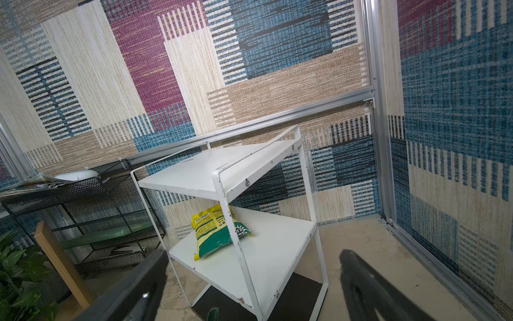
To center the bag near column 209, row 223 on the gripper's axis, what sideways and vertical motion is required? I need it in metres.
left by 0.112, down by 0.243
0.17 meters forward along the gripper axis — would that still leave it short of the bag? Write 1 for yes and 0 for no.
1
